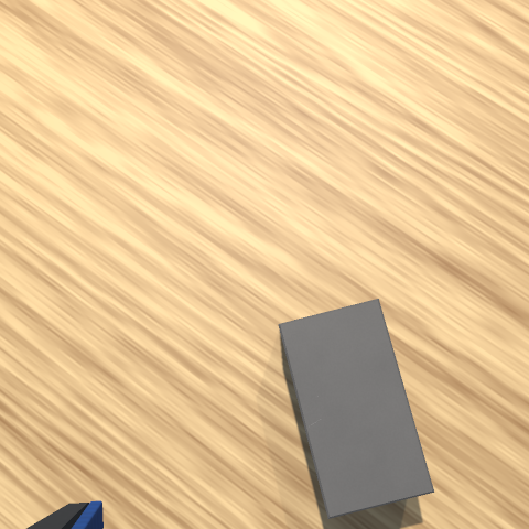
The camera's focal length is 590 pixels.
Question: Could you tell me the side and height adjustment to line the gripper up with the point at (443, 300) in m?
Answer: 0.081 metres right / 0.028 metres up

Question: How much farther forward along the approach axis is the block than the fingertips in m?
Answer: 0.145 metres

Question: How much do the fingers need to go left or right to get in line with the block in m?
Answer: 0.027 metres right

